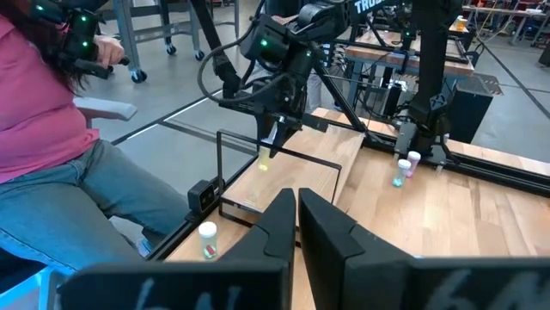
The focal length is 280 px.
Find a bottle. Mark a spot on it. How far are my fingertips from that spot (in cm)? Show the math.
Where the fingertips would meet: pixel (302, 201), depth ≈ 10.9 cm
Bottle: pixel (404, 164), depth ≈ 62.0 cm
Forward = object depth - fingertip depth = 62.0 - 10.9 = 51.1 cm
Right of the fingertips ≈ 27.9 cm
Down from the fingertips ≈ 0.4 cm
Total distance = √(forward² + right² + down²) = √(51.1² + 27.9² + 0.4²) = 58.2 cm
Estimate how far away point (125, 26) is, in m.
3.253
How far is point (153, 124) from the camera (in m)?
2.734
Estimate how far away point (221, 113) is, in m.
3.047
